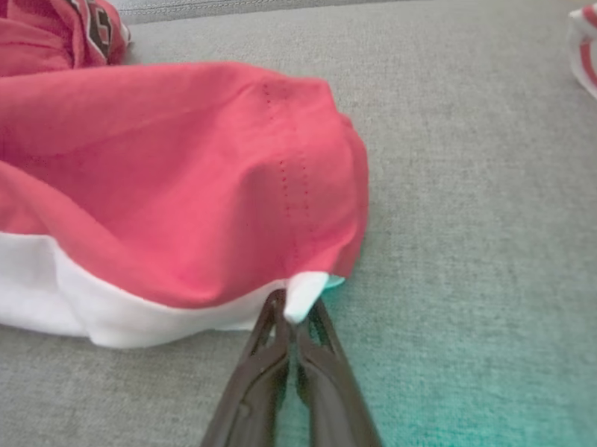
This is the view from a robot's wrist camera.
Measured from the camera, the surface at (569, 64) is 171 millimetres away.
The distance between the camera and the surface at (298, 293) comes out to 88 millimetres.
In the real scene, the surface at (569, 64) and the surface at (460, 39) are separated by 53 millimetres, point to point.
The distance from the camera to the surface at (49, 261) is 103 millimetres.
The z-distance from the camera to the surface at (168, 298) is 90 millimetres.
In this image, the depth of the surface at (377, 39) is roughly 213 millimetres.
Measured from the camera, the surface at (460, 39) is 202 millimetres away.
